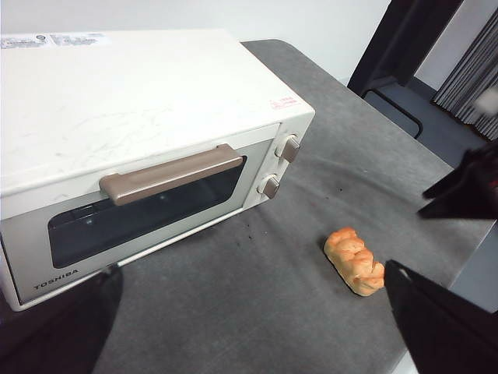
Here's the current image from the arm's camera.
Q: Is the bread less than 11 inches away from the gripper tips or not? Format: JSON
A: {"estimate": false}
